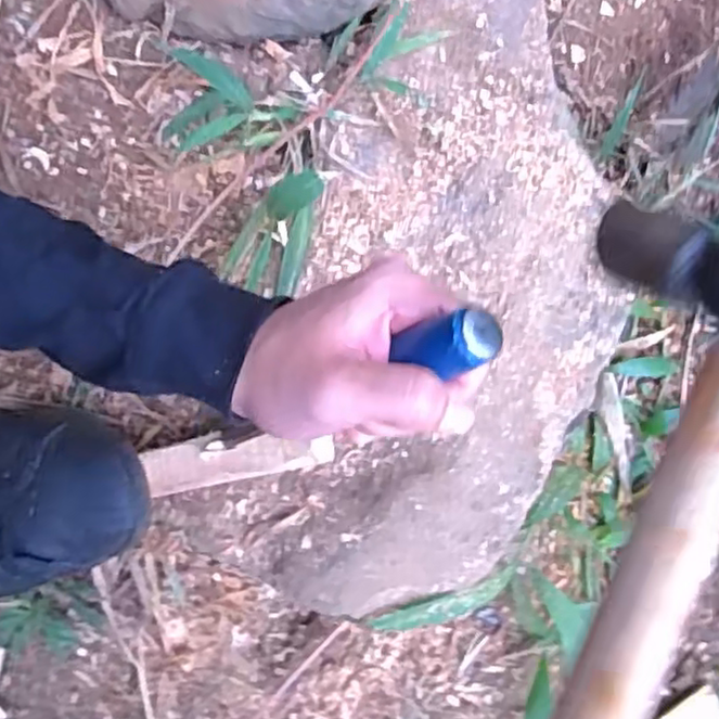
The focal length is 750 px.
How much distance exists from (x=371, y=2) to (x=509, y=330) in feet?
0.731

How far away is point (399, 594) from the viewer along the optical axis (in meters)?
0.514

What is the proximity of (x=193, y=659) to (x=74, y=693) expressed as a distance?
0.079 metres

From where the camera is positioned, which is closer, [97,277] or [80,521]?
[97,277]

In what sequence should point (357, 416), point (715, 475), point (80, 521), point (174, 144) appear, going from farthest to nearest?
point (174, 144), point (80, 521), point (357, 416), point (715, 475)

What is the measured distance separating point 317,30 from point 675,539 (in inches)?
16.32

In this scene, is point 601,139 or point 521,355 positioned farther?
point 601,139

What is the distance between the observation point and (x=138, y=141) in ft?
1.643

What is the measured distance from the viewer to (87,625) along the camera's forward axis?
524 millimetres

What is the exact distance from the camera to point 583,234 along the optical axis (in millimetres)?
470

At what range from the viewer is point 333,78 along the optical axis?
0.489 meters

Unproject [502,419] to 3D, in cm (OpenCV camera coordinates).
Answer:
(9.1, 3.7, 46.6)

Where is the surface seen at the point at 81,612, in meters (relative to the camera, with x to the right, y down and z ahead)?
(-0.175, 0.161, 0.520)

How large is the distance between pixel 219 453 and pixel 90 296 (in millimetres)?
150

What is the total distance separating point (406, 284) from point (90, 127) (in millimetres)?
306

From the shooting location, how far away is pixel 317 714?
597mm

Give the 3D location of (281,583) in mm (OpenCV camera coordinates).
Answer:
(-46, 137, 482)

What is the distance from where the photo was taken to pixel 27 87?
0.488 metres

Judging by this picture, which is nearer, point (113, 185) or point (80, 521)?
point (80, 521)

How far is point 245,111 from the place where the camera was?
45.8cm

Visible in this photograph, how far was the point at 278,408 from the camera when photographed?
0.297 meters

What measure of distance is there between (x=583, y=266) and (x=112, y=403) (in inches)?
12.51

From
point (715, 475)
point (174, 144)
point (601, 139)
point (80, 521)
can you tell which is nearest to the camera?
point (715, 475)
